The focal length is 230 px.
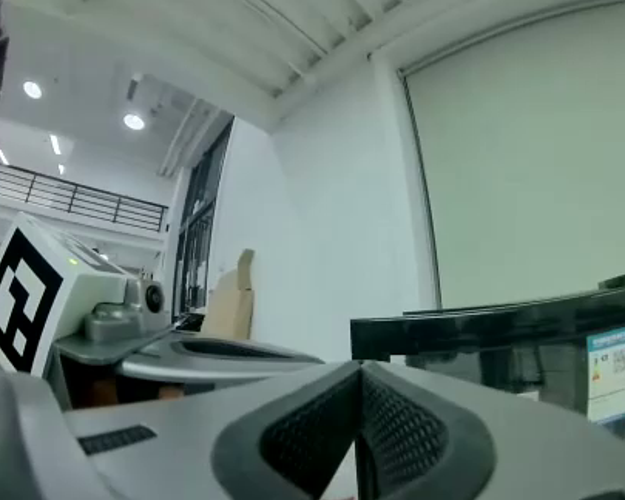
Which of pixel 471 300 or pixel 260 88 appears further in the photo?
pixel 260 88

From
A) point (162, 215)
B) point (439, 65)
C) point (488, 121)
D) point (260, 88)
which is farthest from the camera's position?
point (162, 215)

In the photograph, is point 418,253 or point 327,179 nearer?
point 418,253

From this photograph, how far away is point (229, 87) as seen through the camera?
1805 millimetres

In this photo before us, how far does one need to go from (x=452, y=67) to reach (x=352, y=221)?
118.6 cm

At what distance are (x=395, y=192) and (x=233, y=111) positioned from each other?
5.889 ft

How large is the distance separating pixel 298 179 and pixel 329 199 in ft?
1.363

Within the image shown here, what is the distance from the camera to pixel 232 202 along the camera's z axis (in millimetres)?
2531

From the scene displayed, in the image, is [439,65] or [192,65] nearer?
[439,65]

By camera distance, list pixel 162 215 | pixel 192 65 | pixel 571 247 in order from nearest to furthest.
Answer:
pixel 571 247 < pixel 192 65 < pixel 162 215

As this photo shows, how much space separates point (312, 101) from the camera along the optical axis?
1796 millimetres

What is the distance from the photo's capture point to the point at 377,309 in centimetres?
100.5

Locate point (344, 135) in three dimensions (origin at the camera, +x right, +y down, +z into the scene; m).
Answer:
(0.189, -0.742, 1.400)

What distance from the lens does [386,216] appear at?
103.9cm

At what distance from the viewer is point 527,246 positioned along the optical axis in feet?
2.296

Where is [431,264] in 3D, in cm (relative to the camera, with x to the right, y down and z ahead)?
(53.7, 7.0, 96.9)

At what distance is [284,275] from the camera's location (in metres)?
1.576

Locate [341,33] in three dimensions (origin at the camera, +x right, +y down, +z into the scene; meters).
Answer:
(0.143, -1.638, 1.374)

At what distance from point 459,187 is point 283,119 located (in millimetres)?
1794

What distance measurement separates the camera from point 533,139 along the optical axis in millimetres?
705

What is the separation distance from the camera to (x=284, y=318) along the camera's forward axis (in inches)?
58.69

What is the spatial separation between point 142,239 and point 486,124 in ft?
22.161

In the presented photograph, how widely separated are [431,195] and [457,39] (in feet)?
3.758
